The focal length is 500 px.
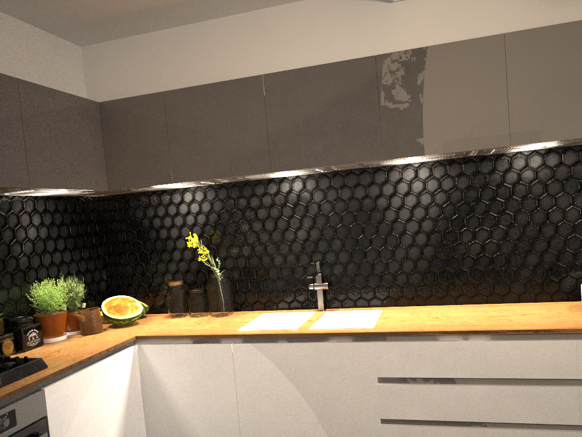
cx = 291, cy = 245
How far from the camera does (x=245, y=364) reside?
2597 mm

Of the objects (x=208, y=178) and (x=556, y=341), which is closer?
(x=556, y=341)

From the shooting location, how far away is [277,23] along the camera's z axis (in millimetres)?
3024

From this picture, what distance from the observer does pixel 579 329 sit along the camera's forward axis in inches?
84.7

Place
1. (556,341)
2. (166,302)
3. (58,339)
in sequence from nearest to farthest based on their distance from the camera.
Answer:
(556,341)
(58,339)
(166,302)

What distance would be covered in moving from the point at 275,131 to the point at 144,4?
106 cm

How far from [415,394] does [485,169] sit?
1.27 meters

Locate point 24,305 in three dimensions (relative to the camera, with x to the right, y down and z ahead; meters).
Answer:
(-1.48, 0.33, 2.79)

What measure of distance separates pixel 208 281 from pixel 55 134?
1.19 meters

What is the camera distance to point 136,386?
2.74 meters

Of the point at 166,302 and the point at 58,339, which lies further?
the point at 166,302

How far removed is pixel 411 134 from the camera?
2.52 m

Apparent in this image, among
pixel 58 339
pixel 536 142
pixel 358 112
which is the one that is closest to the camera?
pixel 536 142

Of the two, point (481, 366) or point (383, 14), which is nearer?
point (481, 366)

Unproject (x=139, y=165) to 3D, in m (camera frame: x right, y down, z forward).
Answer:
(-0.89, -0.47, 2.95)

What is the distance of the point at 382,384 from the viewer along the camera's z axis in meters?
2.41

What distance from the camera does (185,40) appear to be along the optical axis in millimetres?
3197

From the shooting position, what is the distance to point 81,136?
2.82m

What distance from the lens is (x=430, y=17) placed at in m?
2.78

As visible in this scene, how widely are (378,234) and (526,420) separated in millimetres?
1222

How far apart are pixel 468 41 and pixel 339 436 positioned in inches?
79.2

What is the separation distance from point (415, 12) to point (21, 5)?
7.07ft

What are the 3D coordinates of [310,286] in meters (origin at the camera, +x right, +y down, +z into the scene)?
(0.12, 0.24, 3.01)
